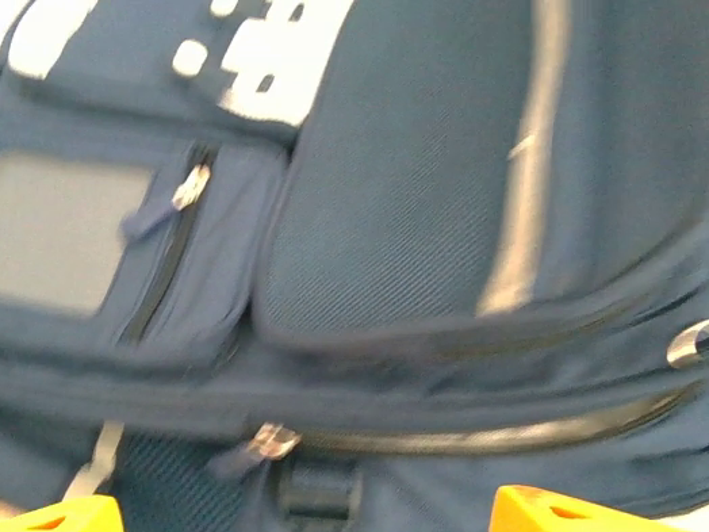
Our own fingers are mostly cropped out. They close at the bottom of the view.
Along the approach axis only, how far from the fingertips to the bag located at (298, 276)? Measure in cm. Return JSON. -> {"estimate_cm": 11.1}
